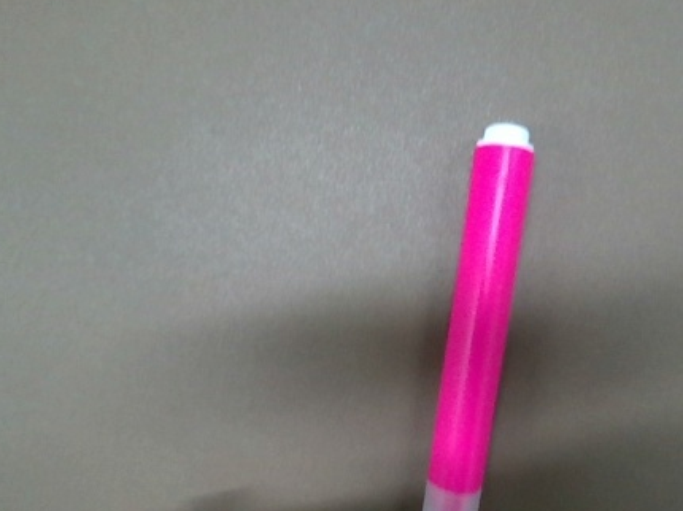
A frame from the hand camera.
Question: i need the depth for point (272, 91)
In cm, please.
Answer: Around 17.0 cm

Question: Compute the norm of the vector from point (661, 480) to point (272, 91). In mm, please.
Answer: Around 150 mm

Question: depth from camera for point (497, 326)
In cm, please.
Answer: Around 14.7 cm

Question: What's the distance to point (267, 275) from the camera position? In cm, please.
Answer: Around 17.1 cm

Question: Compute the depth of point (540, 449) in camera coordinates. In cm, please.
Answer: Around 16.3 cm

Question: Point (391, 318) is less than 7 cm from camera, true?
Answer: No

